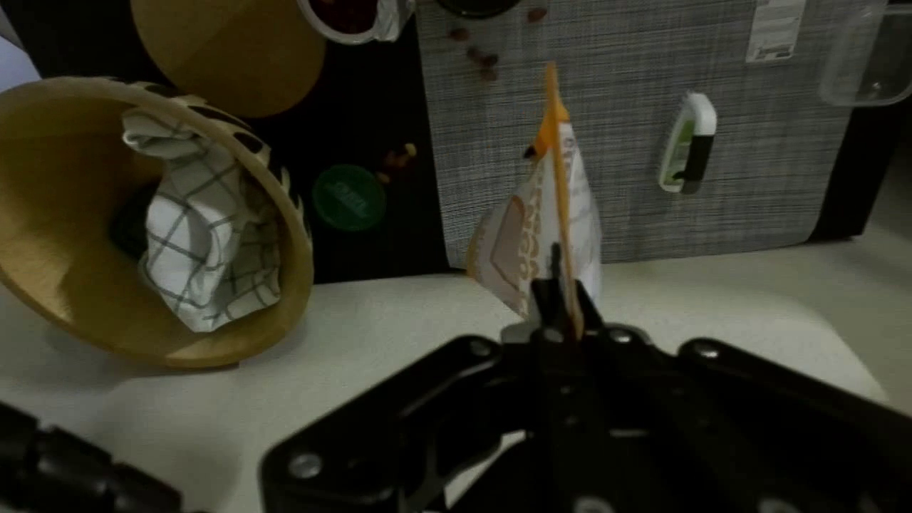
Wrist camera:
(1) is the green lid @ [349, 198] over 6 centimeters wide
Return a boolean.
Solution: true
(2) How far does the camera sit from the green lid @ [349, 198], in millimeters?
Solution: 616 millimeters
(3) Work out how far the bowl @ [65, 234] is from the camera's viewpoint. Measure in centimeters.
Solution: 53.6 centimeters
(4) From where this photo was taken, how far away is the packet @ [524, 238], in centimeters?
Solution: 18.1 centimeters
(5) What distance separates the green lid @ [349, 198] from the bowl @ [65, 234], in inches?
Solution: 11.4 inches
